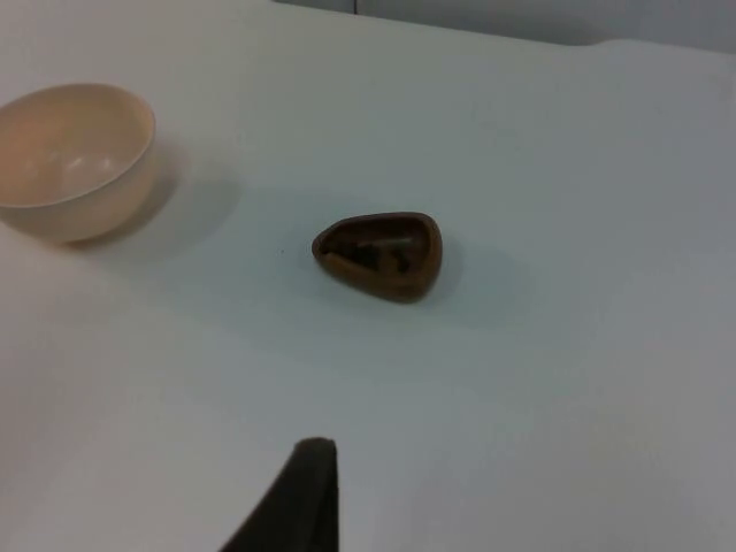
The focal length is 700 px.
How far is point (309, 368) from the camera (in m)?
0.461
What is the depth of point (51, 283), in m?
0.521
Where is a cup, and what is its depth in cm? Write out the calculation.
Position in the image: (378, 254)
Endpoints: (315, 258), (442, 258)
Size in the image = 442 − 315 = 127 px
Actual size ≈ 9.1 cm
Depth = focal length × actual size / size in the image = 700 × 9.1 / 127 = 50.2 cm
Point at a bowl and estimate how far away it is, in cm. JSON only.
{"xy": [71, 158], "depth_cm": 58.9}
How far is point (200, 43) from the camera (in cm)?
72.9
